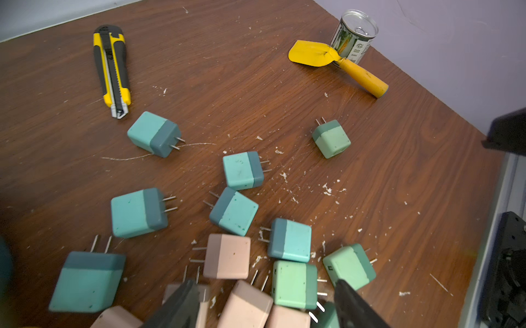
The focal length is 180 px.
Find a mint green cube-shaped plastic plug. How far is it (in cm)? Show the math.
Position in the image: (331, 139)
Edge pixels: (322, 124), (339, 153)
Apparent size = √((339 - 322)² + (153 - 124)²) = 34 px
Actual size ≈ 4.9 cm
Distance = focal length · actual size / apparent size = 180 · 4.9 / 34 = 25.9 cm
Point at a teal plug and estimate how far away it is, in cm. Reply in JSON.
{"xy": [86, 286], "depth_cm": 16.1}
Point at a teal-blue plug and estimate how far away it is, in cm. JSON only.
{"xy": [154, 133], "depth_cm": 22.6}
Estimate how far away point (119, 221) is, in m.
0.185
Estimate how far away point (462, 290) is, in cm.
25.8
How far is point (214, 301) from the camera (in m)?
0.196
